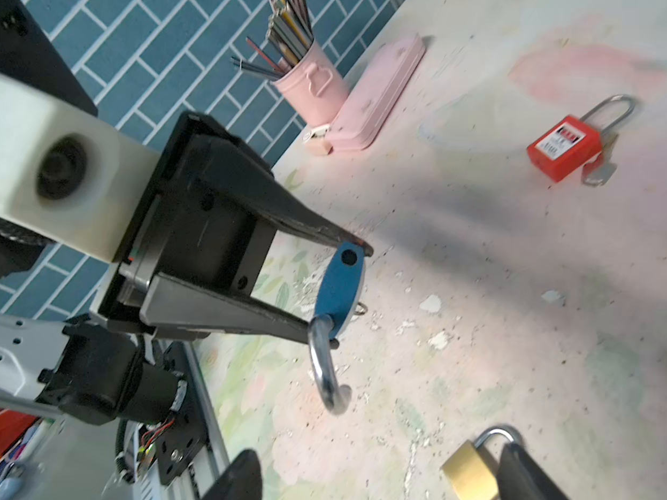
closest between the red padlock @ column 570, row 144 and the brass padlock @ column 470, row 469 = brass padlock
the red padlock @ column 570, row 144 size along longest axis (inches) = 4
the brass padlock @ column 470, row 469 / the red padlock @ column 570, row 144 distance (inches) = 10
